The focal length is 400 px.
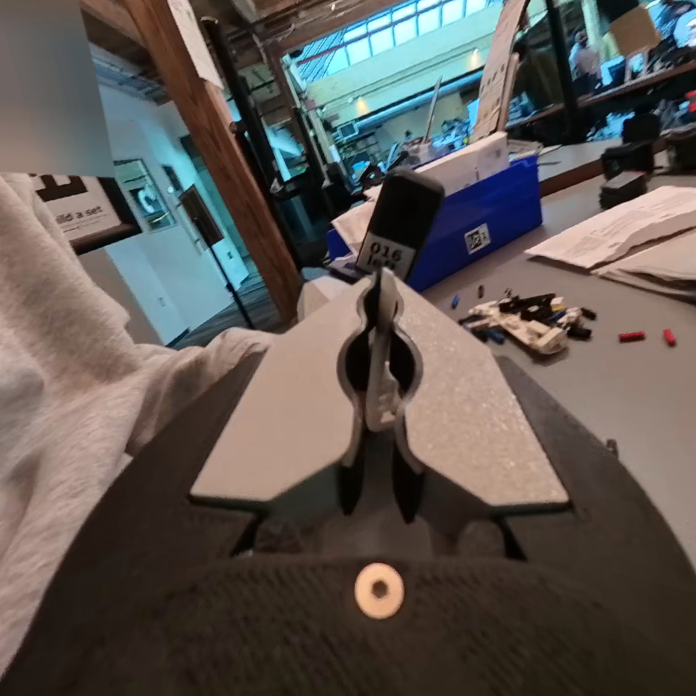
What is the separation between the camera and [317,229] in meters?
2.361

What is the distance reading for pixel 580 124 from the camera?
1.410 m

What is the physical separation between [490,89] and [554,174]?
2.170ft

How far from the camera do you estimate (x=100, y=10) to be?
12.297ft

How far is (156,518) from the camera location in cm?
6.7

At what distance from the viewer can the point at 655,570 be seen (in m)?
0.055

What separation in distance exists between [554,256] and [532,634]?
1.480ft

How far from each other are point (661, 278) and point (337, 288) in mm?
272

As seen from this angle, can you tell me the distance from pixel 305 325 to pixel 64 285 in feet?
0.742

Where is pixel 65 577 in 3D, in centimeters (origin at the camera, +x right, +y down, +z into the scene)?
(-3.7, 3.0, 6.1)

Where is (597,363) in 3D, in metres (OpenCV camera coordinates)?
(0.168, 0.009, 0.255)

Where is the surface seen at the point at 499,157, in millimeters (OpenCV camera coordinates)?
(231, -289, 559)

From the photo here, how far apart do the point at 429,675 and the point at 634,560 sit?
0.034 metres

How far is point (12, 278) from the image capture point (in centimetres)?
24.4

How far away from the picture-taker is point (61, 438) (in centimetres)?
21.1

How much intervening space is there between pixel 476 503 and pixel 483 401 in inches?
0.89

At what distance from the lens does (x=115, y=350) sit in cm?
27.7

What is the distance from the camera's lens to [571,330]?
0.959 feet
